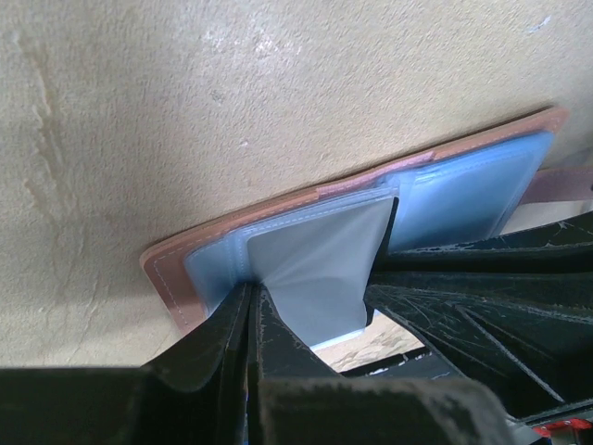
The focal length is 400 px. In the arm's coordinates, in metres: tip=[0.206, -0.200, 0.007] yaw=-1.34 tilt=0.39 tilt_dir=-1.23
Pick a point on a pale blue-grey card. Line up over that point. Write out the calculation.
Pale blue-grey card: pixel (318, 268)
Going straight down, the gripper lands at: (246, 280)
Gap right in the image ≈ 0.027 m
Gap up in the image ≈ 0.004 m
Image right, in the arm's axes = (cos(yaw), sin(yaw)) = (cos(-1.34), sin(-1.34)) = (0.229, -0.973)
Image up, in the arm's axes = (-sin(yaw), cos(yaw)) = (0.973, 0.229)
Move = gap right × image right + gap up × image up = 0.027 × (0.229, -0.973) + 0.004 × (0.973, 0.229) = (0.010, -0.025) m
New position = tip + move = (0.206, -0.200) + (0.010, -0.025) = (0.216, -0.225) m
Length of the move = √(0.010² + (-0.025)²) = 0.027 m
Already lined up (within 0.02 m)? 0.027 ≥ 0.02, so no
